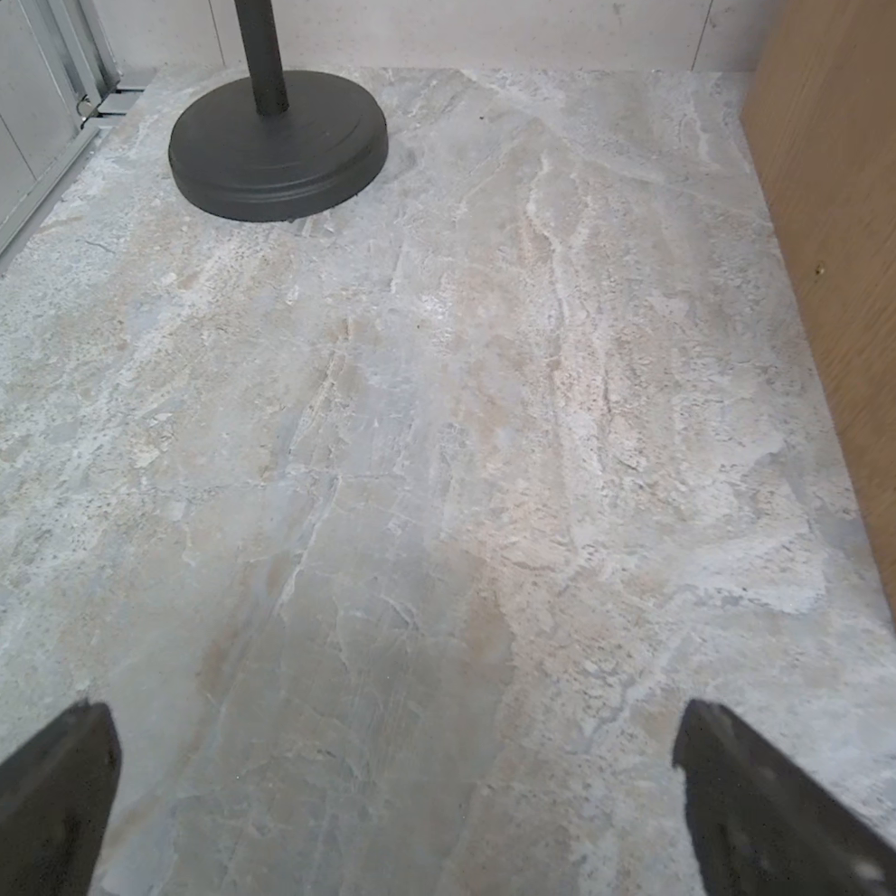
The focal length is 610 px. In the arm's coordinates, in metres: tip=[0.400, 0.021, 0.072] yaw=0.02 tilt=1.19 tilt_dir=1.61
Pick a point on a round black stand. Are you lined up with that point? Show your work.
Round black stand: at (281, 140)
Going straight down, the gripper lands at: (414, 799)
Gap right in the picture ≈ -0.060 m
Gap up in the picture ≈ 0.252 m
Picture right, in the arm's axes = (cos(yaw), sin(yaw)) = (cos(0.02), sin(0.02)) = (1.000, 0.020)
Picture up, in the arm's axes = (-sin(yaw), cos(yaw)) = (-0.020, 1.000)
Move = gap right × picture right + gap up × picture up = -0.060 × (1.000, 0.020) + 0.252 × (-0.020, 1.000) = (-0.065, 0.251) m
Target = tip + move = (0.400, 0.021) + (-0.065, 0.251) = (0.335, 0.272) m
Length of the move = √((-0.065)² + 0.251²) = 0.259 m
Lined up (within 0.02 m)? 0.259 ≥ 0.02, so no
